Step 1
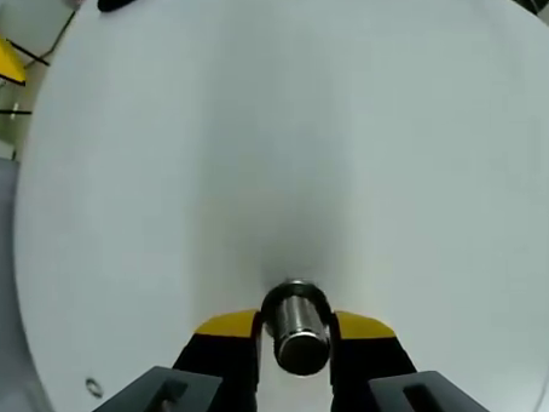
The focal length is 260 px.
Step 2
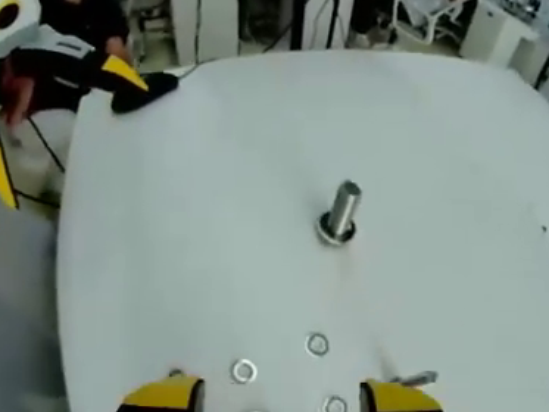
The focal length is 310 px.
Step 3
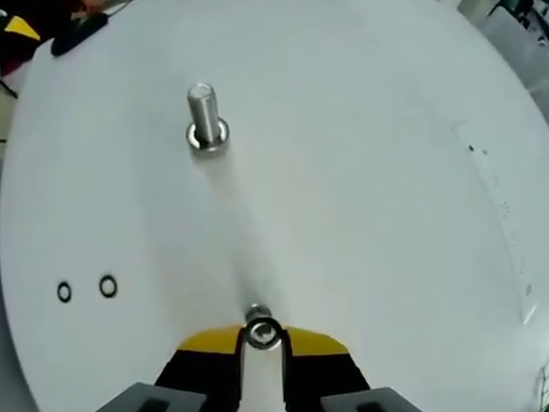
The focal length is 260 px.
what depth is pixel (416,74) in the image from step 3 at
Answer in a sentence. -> As far as I can tell, pixel (416,74) in the image from step 3 is 29.6 cm from the camera.
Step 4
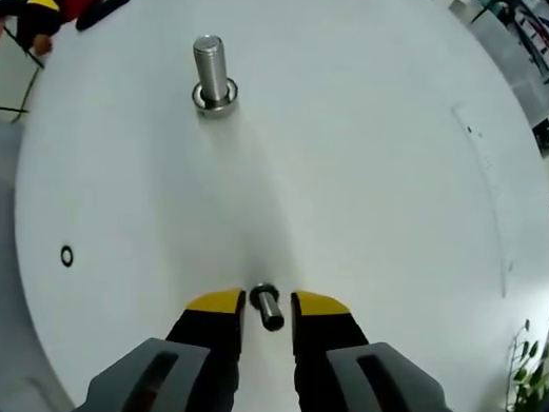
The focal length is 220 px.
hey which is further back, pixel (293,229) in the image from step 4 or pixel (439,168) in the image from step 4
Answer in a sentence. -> Of pixel (293,229) in the image from step 4 and pixel (439,168) in the image from step 4, the more distant from the viewpoint is pixel (439,168) in the image from step 4.
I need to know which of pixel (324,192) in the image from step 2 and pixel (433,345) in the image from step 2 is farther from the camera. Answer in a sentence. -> Checking pixel (324,192) in the image from step 2 against pixel (433,345) in the image from step 2, the farther from the camera turns out to be pixel (324,192) in the image from step 2.
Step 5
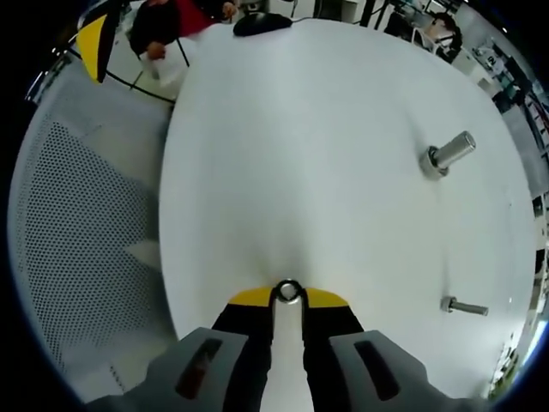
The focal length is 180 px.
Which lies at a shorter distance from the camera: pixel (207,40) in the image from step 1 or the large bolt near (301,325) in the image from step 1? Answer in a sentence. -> When pixel (207,40) in the image from step 1 and the large bolt near (301,325) in the image from step 1 are compared by distance to the camera, the closer is the large bolt near (301,325) in the image from step 1.
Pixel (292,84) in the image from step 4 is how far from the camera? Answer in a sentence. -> Pixel (292,84) in the image from step 4 has a depth from the camera of 18.0 cm.
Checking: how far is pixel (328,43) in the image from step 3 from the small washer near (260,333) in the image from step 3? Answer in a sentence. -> Between pixel (328,43) in the image from step 3 and the small washer near (260,333) in the image from step 3, the distance is 33.8 cm.
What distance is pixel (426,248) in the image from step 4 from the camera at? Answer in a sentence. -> The camera is separated from pixel (426,248) in the image from step 4 by 16.6 cm.
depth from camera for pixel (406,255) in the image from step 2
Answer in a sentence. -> The estimated depth of pixel (406,255) in the image from step 2 from the camera is 27.8 cm.
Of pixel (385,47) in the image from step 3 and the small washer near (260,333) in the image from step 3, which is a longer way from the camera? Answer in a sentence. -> Given pixel (385,47) in the image from step 3 and the small washer near (260,333) in the image from step 3, the farther one from the lens is pixel (385,47) in the image from step 3.
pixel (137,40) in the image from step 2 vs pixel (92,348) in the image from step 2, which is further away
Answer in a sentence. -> Between pixel (92,348) in the image from step 2 and pixel (137,40) in the image from step 2, the one that lies farther from the camera is pixel (137,40) in the image from step 2.
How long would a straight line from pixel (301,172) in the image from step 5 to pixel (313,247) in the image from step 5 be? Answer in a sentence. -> From pixel (301,172) in the image from step 5 to pixel (313,247) in the image from step 5 it is 5.7 cm.
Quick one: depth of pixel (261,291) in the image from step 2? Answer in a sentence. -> In camera coordinates, pixel (261,291) in the image from step 2 has a depth of 24.9 cm.
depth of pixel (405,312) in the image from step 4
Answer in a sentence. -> In camera coordinates, pixel (405,312) in the image from step 4 has a depth of 15.3 cm.
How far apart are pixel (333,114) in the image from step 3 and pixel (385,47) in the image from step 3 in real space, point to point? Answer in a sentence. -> As the crow flies, pixel (333,114) in the image from step 3 to pixel (385,47) in the image from step 3 is 19.4 cm.
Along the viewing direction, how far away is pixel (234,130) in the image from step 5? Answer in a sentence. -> The range from the camera to pixel (234,130) in the image from step 5 is 14.6 cm.
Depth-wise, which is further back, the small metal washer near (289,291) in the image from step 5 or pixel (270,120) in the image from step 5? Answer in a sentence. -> Of the small metal washer near (289,291) in the image from step 5 and pixel (270,120) in the image from step 5, the more distant from the viewpoint is pixel (270,120) in the image from step 5.
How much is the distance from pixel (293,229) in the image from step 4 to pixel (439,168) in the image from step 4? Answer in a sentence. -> The 3D distance between pixel (293,229) in the image from step 4 and pixel (439,168) in the image from step 4 comes to 17.0 cm.
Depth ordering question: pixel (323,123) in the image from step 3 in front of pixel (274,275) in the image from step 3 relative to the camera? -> no
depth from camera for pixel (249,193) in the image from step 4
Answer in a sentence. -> Along the camera's viewing axis, pixel (249,193) in the image from step 4 is 15.6 cm out.
